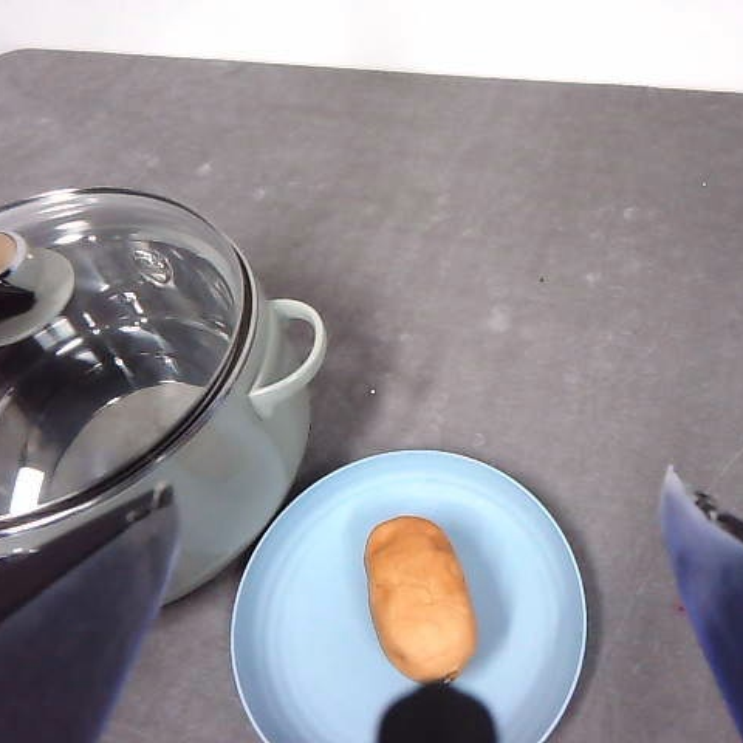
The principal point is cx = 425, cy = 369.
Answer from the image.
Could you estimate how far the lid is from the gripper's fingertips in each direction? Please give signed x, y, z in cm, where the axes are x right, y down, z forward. (-25.7, -0.5, 36.2)
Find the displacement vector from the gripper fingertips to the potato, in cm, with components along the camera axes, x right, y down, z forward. (-0.4, 9.2, 23.5)
